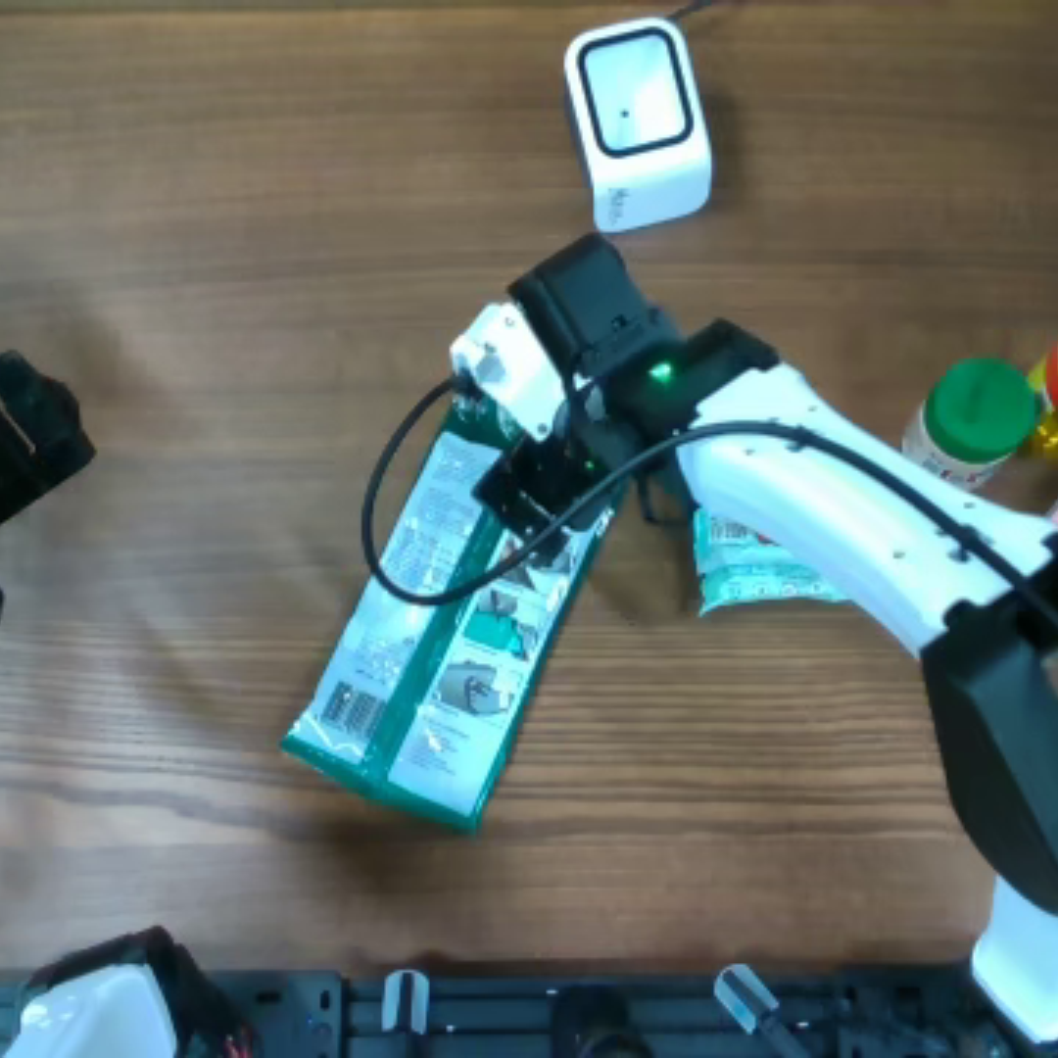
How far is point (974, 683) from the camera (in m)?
0.452
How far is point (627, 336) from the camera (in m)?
0.681
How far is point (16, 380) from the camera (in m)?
0.667
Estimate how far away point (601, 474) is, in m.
0.765
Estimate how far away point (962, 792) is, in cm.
50.6
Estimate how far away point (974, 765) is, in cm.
48.1
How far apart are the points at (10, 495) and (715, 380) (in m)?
0.345
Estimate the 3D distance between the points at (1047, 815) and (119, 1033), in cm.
42.8
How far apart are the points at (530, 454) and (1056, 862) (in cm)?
40.3
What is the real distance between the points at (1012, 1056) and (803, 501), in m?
0.346
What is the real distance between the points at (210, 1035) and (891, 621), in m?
0.441
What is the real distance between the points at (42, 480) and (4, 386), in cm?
5.5
